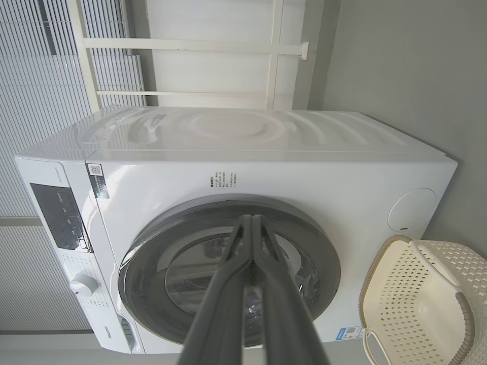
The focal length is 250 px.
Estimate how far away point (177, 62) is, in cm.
106.3
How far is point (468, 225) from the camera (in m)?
0.45
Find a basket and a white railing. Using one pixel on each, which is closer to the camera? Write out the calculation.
Basket: pixel (443, 307), depth ~ 51.1 cm
White railing: pixel (274, 48), depth ~ 101.7 cm
Depths: 51.1 < 101.7
Closer: basket
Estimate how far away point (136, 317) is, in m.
0.52
